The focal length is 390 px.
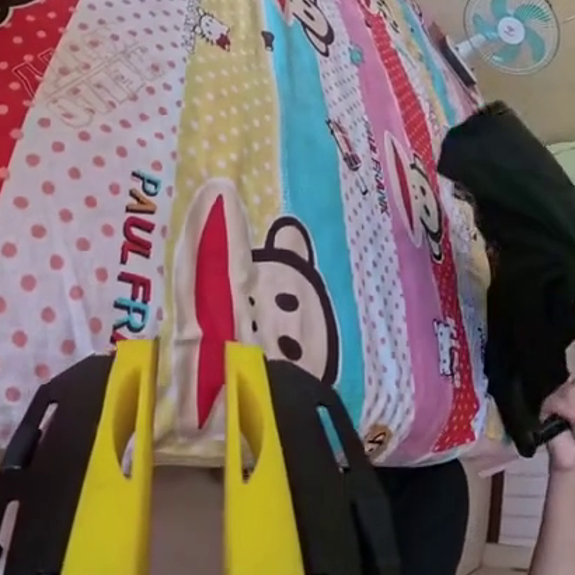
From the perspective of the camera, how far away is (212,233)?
0.334 m

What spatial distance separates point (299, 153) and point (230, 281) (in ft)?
0.761

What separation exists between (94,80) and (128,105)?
0.038 m

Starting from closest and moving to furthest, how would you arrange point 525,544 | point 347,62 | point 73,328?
1. point 73,328
2. point 347,62
3. point 525,544

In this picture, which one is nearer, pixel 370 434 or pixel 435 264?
pixel 370 434

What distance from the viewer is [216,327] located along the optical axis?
307 mm

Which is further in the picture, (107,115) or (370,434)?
(370,434)

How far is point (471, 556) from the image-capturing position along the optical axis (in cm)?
227.3

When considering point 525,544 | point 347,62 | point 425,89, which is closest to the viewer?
point 347,62

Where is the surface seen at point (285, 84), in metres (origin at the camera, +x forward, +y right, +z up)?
(0.522, 0.008, 0.280)

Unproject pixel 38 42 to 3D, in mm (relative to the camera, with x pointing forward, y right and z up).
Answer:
(267, -198, 226)

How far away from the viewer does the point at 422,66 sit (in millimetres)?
1187

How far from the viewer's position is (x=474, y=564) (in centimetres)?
229.8

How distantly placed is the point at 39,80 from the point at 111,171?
104mm

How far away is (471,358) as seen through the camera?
0.734 metres

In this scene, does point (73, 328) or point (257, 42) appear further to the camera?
point (257, 42)

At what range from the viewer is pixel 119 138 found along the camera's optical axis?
0.296m

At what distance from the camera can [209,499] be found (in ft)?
3.246

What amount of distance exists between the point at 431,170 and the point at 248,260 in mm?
656

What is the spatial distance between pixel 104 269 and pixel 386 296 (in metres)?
0.387

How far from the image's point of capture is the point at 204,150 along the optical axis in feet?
1.186

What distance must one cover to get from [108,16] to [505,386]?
0.907 metres

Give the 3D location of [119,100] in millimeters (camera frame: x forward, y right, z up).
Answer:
(309, -137, 170)
